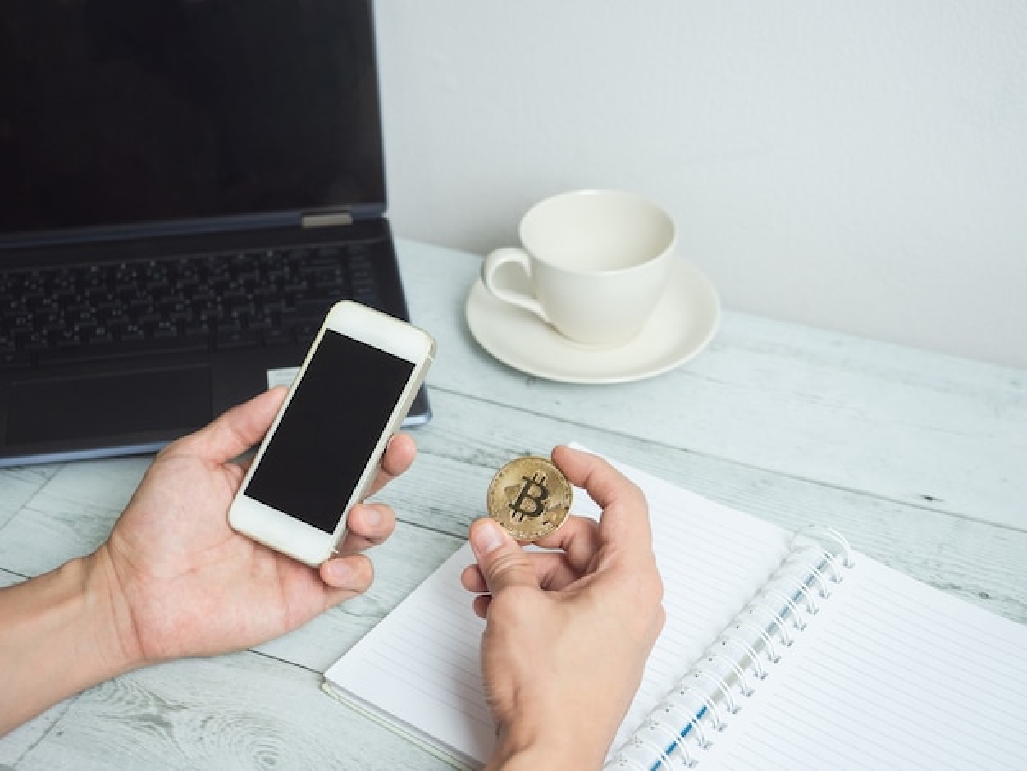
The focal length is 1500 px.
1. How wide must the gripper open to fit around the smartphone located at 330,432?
Around 5.1 cm across.
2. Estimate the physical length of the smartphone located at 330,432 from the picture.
About 12.1 cm, I think.
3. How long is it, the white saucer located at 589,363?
Around 13.7 cm long.
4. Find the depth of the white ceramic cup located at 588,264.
Roughly 88.6 cm from the viewpoint.
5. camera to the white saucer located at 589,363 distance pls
Looks like 85.1 cm.
